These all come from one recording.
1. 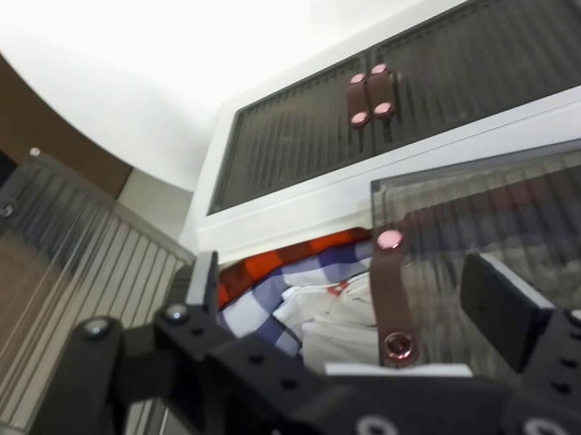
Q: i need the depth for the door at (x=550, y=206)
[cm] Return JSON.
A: {"answer_cm": 35.0}
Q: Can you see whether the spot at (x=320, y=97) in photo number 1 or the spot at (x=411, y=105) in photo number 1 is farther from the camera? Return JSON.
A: {"answer": "spot at (x=320, y=97) in photo number 1"}
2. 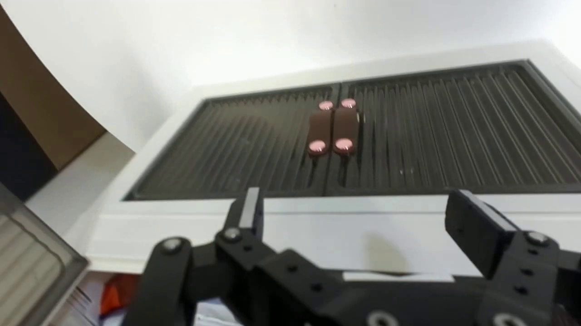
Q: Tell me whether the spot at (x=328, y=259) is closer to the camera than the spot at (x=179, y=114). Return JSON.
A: {"answer": true}
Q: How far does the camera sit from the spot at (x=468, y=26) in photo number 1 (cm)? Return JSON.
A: {"answer_cm": 48.3}
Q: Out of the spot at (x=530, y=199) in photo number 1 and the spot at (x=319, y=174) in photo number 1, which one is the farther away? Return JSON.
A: {"answer": "spot at (x=319, y=174) in photo number 1"}
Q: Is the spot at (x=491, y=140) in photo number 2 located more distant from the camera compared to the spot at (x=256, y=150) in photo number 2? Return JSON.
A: {"answer": false}
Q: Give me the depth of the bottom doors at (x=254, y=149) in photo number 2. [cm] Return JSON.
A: {"answer_cm": 34.6}
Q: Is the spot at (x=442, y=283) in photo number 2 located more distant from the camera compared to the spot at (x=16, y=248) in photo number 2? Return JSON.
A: {"answer": false}
